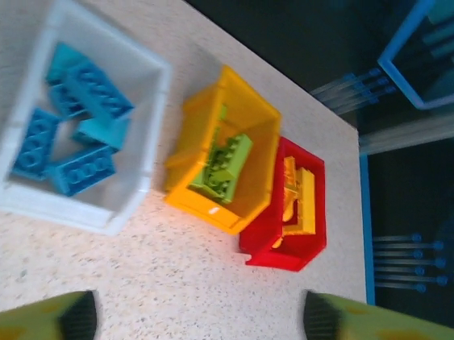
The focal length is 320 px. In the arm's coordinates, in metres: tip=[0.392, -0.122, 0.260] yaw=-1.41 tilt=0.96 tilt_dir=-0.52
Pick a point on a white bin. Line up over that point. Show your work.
White bin: pixel (59, 214)
Going straight down, the gripper lands at: (15, 276)
Error right in the picture ≈ 0.020 m
Error up in the picture ≈ 0.055 m
Picture right, in the arm's axes = (cos(yaw), sin(yaw)) = (cos(-1.41), sin(-1.41)) = (0.160, -0.987)
Picture up, in the arm's axes = (-sin(yaw), cos(yaw)) = (0.987, 0.160)
Move = error right × picture right + error up × picture up = 0.020 × (0.160, -0.987) + 0.055 × (0.987, 0.160) = (0.057, -0.011) m
Goal = tip + move = (0.392, -0.122) + (0.057, -0.011) = (0.449, -0.133) m
Distance to move = √(0.057² + (-0.011)²) = 0.058 m
Lined up before the move (within 0.02 m)? 0.058 ≥ 0.02, so no
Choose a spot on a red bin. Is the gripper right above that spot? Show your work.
Red bin: pixel (285, 254)
Going straight down, the gripper lands at: (15, 276)
Error right in the picture ≈ 0.343 m
Error up in the picture ≈ 0.027 m
Picture right, in the arm's axes = (cos(yaw), sin(yaw)) = (cos(-1.41), sin(-1.41)) = (0.160, -0.987)
Picture up, in the arm's axes = (-sin(yaw), cos(yaw)) = (0.987, 0.160)
Move = error right × picture right + error up × picture up = 0.343 × (0.160, -0.987) + 0.027 × (0.987, 0.160) = (0.082, -0.334) m
Goal = tip + move = (0.392, -0.122) + (0.082, -0.334) = (0.474, -0.456) m
Distance to move = √(0.082² + (-0.334)²) = 0.344 m
Lined up (within 0.02 m)? 0.344 ≥ 0.02, so no
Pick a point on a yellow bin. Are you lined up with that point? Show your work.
Yellow bin: pixel (204, 205)
Going straight down, the gripper lands at: (15, 276)
Error right in the picture ≈ 0.184 m
Error up in the picture ≈ 0.081 m
Picture right, in the arm's axes = (cos(yaw), sin(yaw)) = (cos(-1.41), sin(-1.41)) = (0.160, -0.987)
Picture up, in the arm's axes = (-sin(yaw), cos(yaw)) = (0.987, 0.160)
Move = error right × picture right + error up × picture up = 0.184 × (0.160, -0.987) + 0.081 × (0.987, 0.160) = (0.109, -0.169) m
Goal = tip + move = (0.392, -0.122) + (0.109, -0.169) = (0.501, -0.291) m
Distance to move = √(0.109² + (-0.169)²) = 0.201 m
Lined up (within 0.02 m)? 0.201 ≥ 0.02, so no
